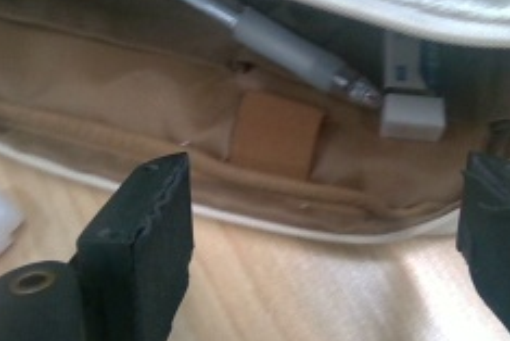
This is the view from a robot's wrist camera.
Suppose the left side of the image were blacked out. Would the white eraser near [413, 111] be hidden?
no
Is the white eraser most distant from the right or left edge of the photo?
left
